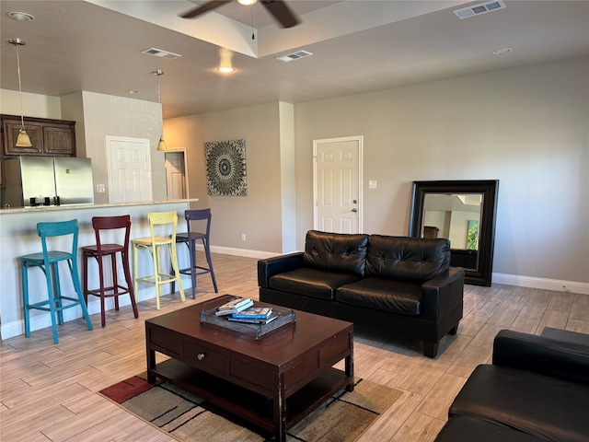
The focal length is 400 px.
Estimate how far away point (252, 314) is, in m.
2.40
